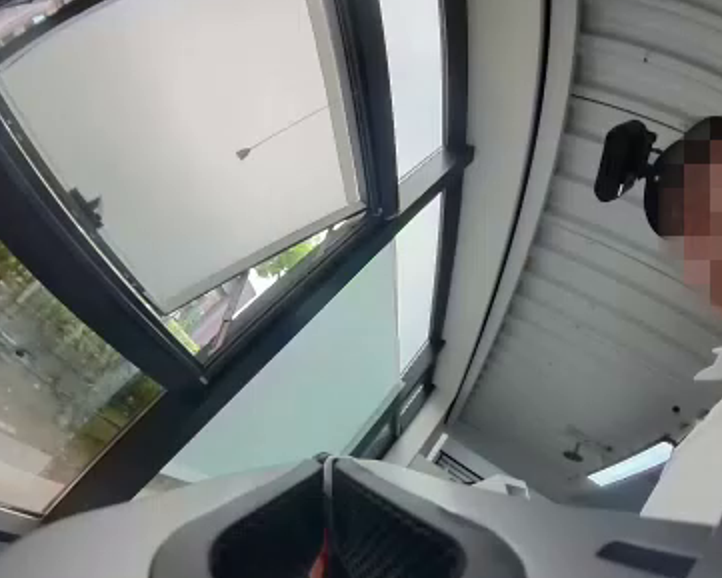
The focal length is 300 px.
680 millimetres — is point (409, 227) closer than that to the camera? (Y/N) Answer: N
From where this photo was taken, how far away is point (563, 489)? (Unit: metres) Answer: Depth: 3.361 metres.
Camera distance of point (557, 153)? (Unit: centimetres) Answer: Roughly 125.3 centimetres from the viewpoint.
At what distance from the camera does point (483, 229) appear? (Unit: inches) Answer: That's 66.8 inches.
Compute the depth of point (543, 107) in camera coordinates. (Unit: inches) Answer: Roughly 45.4 inches from the viewpoint.
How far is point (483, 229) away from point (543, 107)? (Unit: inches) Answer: I'd say 28.2 inches.
